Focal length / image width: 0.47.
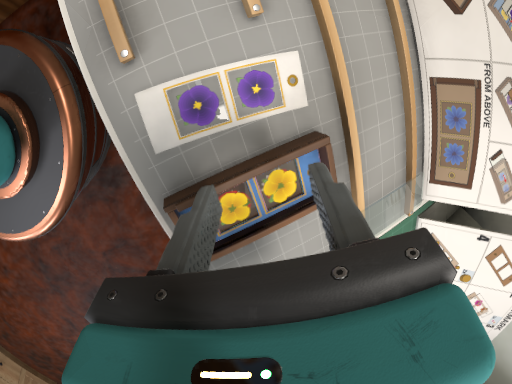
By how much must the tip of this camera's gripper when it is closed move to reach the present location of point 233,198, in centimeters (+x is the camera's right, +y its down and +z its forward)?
(-2.4, 0.8, 5.5)

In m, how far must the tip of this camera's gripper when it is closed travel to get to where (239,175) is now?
0.038

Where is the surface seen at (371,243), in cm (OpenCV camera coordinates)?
(3.2, 1.4, 6.1)

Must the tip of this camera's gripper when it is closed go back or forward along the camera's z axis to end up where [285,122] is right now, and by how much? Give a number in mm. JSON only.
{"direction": "forward", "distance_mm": 51}

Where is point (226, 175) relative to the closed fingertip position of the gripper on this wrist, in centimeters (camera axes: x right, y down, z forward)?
(-2.8, -1.1, 4.0)

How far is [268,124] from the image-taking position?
0.199m

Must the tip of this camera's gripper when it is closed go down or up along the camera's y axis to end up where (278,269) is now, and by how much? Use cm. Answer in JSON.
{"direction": "down", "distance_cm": 2.3}

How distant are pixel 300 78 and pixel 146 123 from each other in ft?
0.429

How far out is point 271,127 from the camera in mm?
201

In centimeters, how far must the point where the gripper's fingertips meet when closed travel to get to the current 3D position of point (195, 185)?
6.9

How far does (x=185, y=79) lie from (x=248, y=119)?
0.196 ft

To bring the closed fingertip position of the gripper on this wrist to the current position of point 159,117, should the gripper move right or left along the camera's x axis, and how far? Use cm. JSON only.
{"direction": "left", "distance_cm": 7.7}

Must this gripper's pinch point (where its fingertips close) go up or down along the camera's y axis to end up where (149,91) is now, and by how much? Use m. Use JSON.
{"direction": "up", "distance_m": 0.071}

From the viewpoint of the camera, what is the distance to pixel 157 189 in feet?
0.625

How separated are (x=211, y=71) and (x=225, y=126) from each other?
45 mm

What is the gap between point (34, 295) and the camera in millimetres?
948

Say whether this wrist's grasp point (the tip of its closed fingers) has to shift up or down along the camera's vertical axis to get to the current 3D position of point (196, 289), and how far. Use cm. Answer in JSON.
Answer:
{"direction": "down", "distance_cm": 3.0}

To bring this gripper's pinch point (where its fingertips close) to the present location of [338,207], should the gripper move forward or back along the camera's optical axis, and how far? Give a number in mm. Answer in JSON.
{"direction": "back", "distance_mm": 54}

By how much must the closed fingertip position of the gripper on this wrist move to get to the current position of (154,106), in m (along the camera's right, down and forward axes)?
(-0.080, -0.061, 0.009)

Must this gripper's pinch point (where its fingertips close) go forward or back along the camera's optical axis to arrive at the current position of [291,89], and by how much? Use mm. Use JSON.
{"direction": "forward", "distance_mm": 39}
